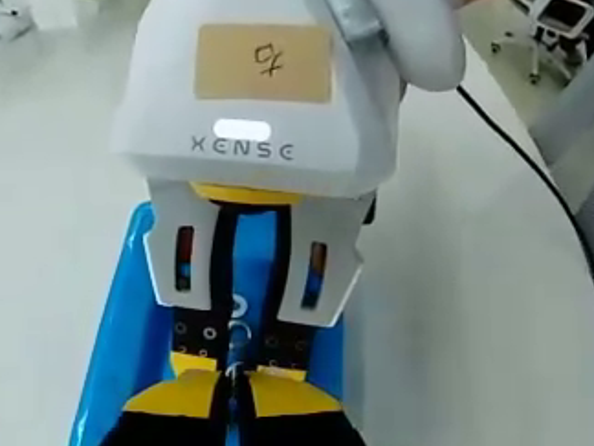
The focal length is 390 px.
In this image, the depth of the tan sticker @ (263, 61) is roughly 0.066 metres.
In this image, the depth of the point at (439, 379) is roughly 0.221 metres.
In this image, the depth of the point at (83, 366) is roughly 0.205 metres.
